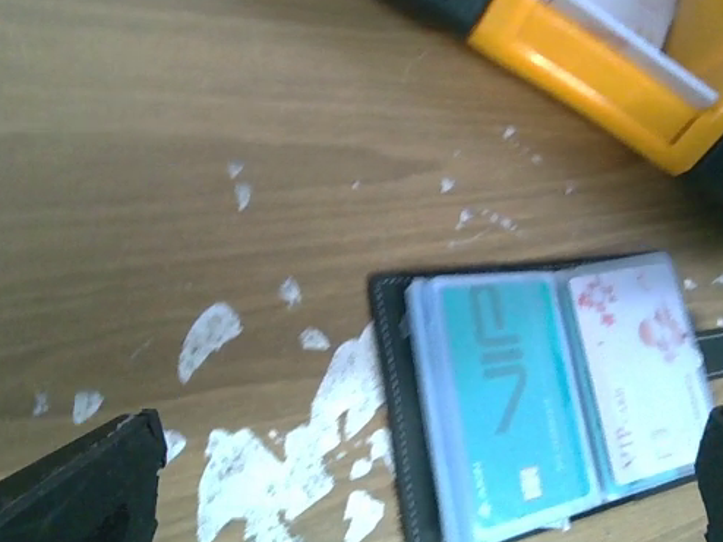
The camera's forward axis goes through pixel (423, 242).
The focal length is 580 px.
> How many inches is the pale pinkish-white credit card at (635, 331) from the camera along each axis? The axes are x right, y down, z forward; give signed x, y, z.
3.6, 1.5, 9.7
